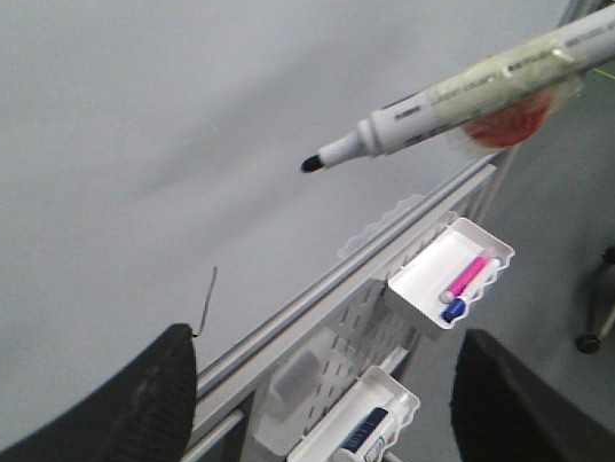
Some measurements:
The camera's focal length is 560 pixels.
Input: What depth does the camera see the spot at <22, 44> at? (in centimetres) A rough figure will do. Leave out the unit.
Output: 15
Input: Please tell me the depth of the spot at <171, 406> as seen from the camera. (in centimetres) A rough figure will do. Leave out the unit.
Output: 10
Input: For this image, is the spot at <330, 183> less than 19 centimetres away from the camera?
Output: No.
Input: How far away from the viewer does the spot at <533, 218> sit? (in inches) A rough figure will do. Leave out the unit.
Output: 91
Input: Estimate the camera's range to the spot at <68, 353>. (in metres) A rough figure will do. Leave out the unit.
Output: 0.24
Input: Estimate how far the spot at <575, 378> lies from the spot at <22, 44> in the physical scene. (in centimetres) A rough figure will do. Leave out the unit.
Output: 183
